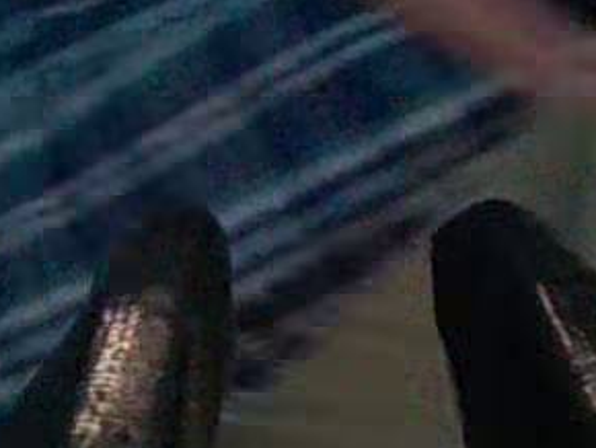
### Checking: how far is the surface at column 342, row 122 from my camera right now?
Seen from the camera, the surface at column 342, row 122 lies at a depth of 11.4 centimeters.

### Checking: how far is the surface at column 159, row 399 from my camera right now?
Seen from the camera, the surface at column 159, row 399 lies at a depth of 6.4 centimeters.

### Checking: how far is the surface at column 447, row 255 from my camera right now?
Seen from the camera, the surface at column 447, row 255 lies at a depth of 10.3 centimeters.

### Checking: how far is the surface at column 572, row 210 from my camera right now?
Seen from the camera, the surface at column 572, row 210 lies at a depth of 52.1 centimeters.

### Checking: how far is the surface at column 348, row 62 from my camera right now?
Seen from the camera, the surface at column 348, row 62 lies at a depth of 11.1 centimeters.

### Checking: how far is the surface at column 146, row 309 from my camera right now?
Seen from the camera, the surface at column 146, row 309 lies at a depth of 7.1 centimeters.

